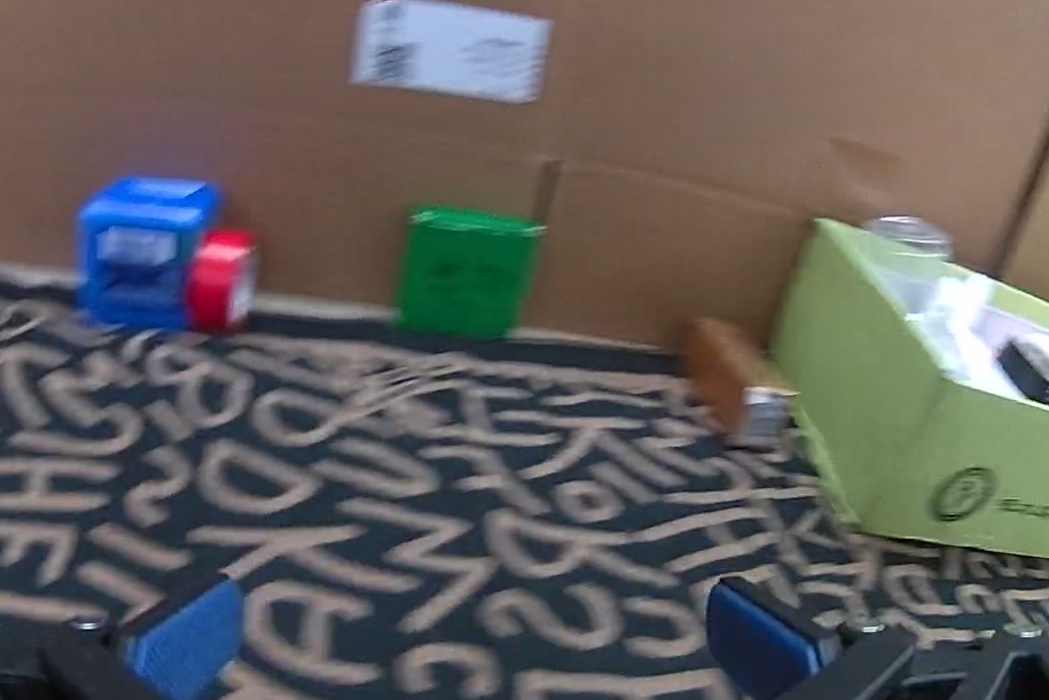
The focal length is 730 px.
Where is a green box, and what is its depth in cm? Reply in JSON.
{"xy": [466, 264], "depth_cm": 35.1}
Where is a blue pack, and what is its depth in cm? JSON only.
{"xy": [139, 228], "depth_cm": 28.2}
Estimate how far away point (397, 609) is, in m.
0.216
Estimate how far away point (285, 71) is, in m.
0.300
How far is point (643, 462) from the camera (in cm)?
30.8
